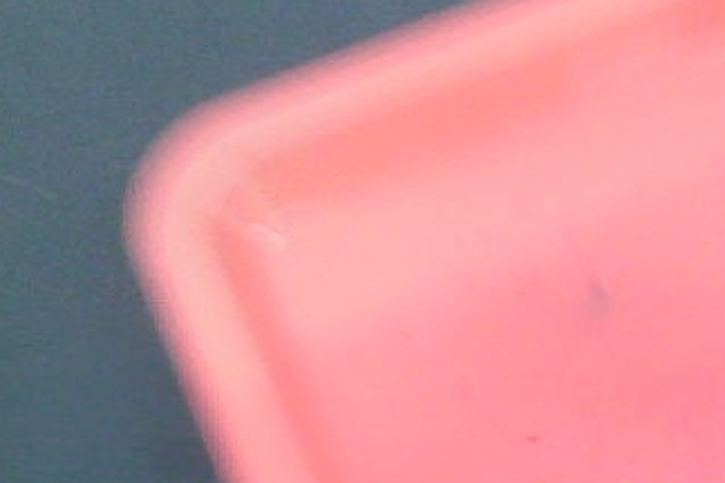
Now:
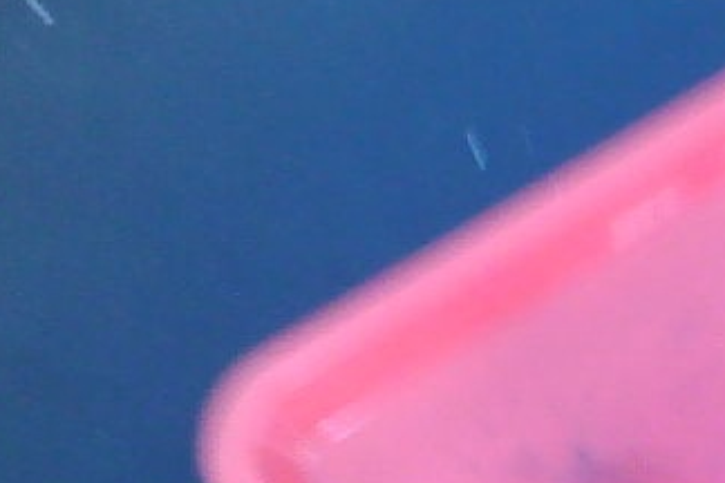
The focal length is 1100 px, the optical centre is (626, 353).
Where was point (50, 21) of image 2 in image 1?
out of view
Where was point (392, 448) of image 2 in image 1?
[373, 247]
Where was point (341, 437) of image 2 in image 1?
[313, 225]
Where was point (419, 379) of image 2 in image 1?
[414, 171]
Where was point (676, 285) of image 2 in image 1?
out of view
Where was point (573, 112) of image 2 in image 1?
out of view
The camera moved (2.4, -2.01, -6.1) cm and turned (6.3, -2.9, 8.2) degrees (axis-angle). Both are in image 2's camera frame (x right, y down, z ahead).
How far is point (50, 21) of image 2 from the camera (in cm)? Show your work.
Same point in image 1: out of view, so can't triangulate
Depth ~ 50.5 cm
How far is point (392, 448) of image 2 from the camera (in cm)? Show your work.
Same point in image 1: (373, 247)
Lens distortion: small
Without the rotation = (373, 247) rotated by (-6.3, 2.9, -8.2) degrees = (428, 401)
Disparity in y = 401 - 448 = -47 px
Pixels from centre = 401 - 353 = 48 px
Depth = (focal length * move down - pixels from centre * move ahead) / disparity = (1100 * (-2.01) - 48 * (-6.1)) / (-47) = (-2211 - (-292.8)) / (-47) = -1918.2 / (-47) = 40.8 cm
